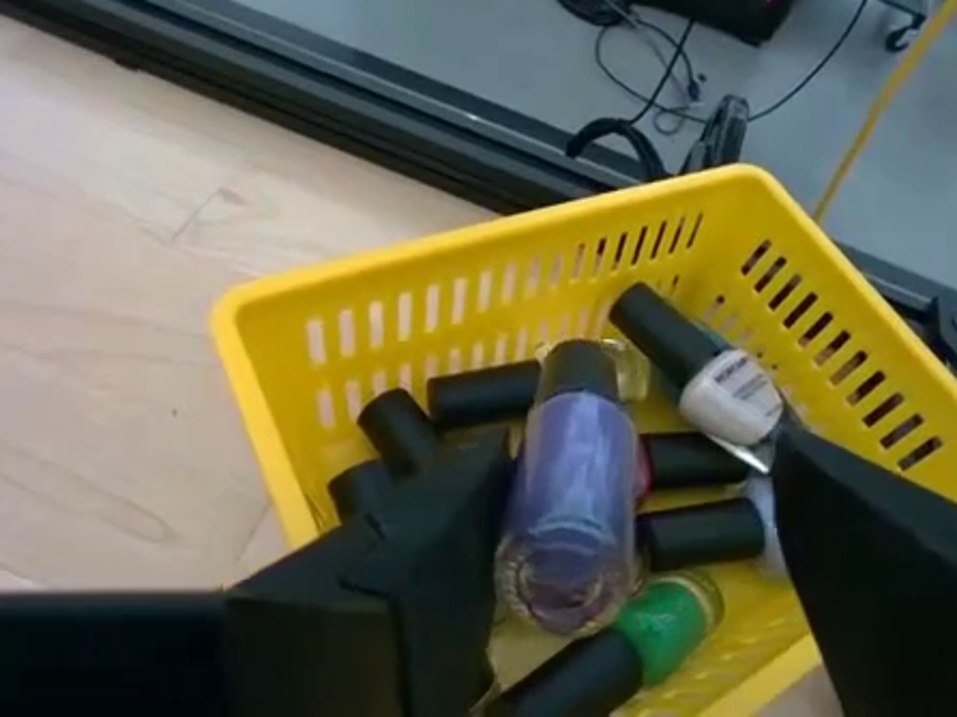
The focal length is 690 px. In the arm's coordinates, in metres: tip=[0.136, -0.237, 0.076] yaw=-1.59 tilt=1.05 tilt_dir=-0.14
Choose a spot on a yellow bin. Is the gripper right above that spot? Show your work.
Yellow bin: at (335, 331)
Spot straight below the gripper: (636, 453)
Offset right in the picture: about -0.057 m
Offset up in the picture: about 0.043 m
Picture right, in the arm's axes = (cos(yaw), sin(yaw)) = (cos(-1.59), sin(-1.59)) = (-0.019, -1.000)
Picture up, in the arm's axes = (-sin(yaw), cos(yaw)) = (1.000, -0.019)
Move = offset right * picture right + offset up * picture up = -0.057 * (-0.019, -1.000) + 0.043 * (1.000, -0.019) = (0.044, 0.056) m
New position = tip + move = (0.136, -0.237) + (0.044, 0.056) = (0.180, -0.181) m
Distance to move = sqrt(0.044^2 + 0.056^2) = 0.071 m
Lined up (within 0.02 m)? 0.071 >= 0.02, so no
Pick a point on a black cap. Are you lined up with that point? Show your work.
Black cap: at (664, 333)
Spot straight below the gripper: (636, 453)
Offset right in the picture: about 0.026 m
Offset up in the picture: about 0.068 m
Picture right, in the arm's axes = (cos(yaw), sin(yaw)) = (cos(-1.59), sin(-1.59)) = (-0.019, -1.000)
Picture up, in the arm's axes = (-sin(yaw), cos(yaw)) = (1.000, -0.019)
Move = offset right * picture right + offset up * picture up = 0.026 * (-0.019, -1.000) + 0.068 * (1.000, -0.019) = (0.068, -0.027) m
New position = tip + move = (0.136, -0.237) + (0.068, -0.027) = (0.204, -0.264) m
Distance to move = sqrt(0.068^2 + (-0.027)^2) = 0.073 m
Lined up (within 0.02 m)? 0.073 >= 0.02, so no
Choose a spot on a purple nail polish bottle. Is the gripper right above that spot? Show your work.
Purple nail polish bottle: at (563, 559)
Spot straight below the gripper: (636, 453)
Offset right in the picture: about -0.014 m
Offset up in the picture: about -0.021 m
Picture right, in the arm's axes = (cos(yaw), sin(yaw)) = (cos(-1.59), sin(-1.59)) = (-0.019, -1.000)
Picture up, in the arm's axes = (-sin(yaw), cos(yaw)) = (1.000, -0.019)
Move = offset right * picture right + offset up * picture up = -0.014 * (-0.019, -1.000) + (-0.021) * (1.000, -0.019) = (-0.021, 0.014) m
New position = tip + move = (0.136, -0.237) + (-0.021, 0.014) = (0.115, -0.223) m
Distance to move = sqrt((-0.021)^2 + 0.014^2) = 0.025 m
Lined up (within 0.02 m)? 0.025 >= 0.02, so no
